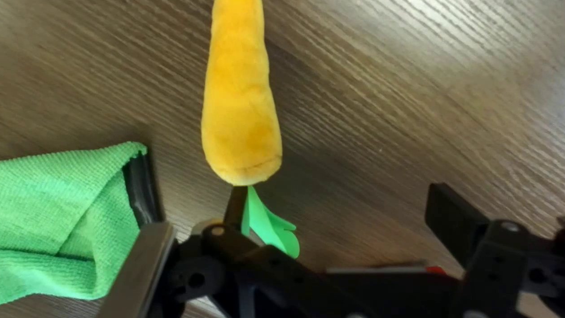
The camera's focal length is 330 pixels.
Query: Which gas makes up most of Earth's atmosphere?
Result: Nitrogen.
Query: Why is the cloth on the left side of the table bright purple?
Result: The cloth on the left is actually green, not purple.
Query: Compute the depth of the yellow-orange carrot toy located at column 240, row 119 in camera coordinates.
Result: About 154mm
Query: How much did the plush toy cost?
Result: I can't tell from the photo.
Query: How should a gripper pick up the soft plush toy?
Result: Close the fingers gently around its middle and lift it without squeezing too hard.
